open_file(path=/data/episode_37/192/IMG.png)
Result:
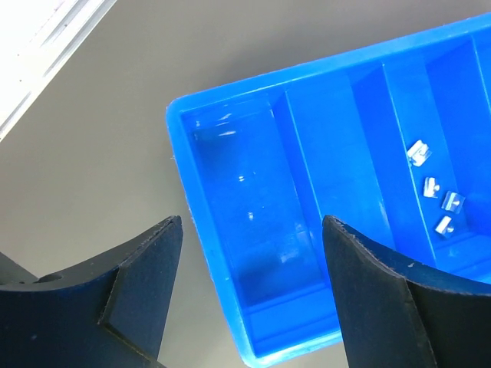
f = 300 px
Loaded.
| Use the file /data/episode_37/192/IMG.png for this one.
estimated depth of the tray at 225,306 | 8.2 inches. |
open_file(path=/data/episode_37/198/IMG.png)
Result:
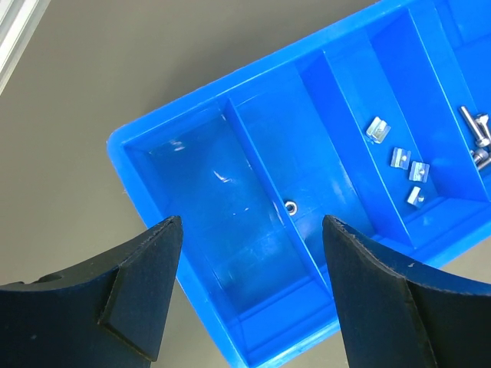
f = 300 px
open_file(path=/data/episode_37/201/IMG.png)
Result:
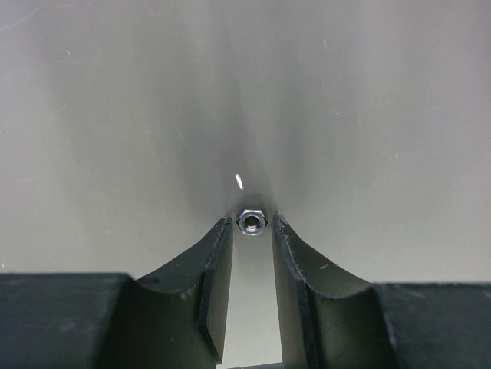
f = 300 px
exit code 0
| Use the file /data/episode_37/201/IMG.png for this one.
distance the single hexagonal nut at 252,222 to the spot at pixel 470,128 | 4.3 inches. |
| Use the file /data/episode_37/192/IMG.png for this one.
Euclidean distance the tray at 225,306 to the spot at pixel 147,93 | 8.0 inches. |
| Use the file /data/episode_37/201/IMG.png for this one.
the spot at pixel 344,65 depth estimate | 5.0 inches. |
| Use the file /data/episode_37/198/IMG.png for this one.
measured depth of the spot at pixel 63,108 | 10.4 inches. |
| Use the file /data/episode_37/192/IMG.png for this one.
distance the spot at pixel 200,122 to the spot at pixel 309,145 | 4.2 inches. |
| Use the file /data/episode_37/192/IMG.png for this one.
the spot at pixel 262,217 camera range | 11.4 inches. |
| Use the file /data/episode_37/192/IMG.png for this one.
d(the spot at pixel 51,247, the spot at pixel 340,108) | 12.0 inches. |
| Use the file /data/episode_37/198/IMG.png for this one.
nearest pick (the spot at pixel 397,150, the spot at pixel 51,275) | The spot at pixel 51,275. |
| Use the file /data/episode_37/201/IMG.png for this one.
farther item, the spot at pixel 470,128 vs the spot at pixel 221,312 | The spot at pixel 470,128. |
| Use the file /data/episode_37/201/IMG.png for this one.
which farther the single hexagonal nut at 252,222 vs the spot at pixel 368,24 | The single hexagonal nut at 252,222. |
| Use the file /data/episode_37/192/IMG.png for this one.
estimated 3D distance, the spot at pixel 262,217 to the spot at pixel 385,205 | 4.8 inches. |
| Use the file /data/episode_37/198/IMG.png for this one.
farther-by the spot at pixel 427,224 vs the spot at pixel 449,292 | 8.9 inches. |
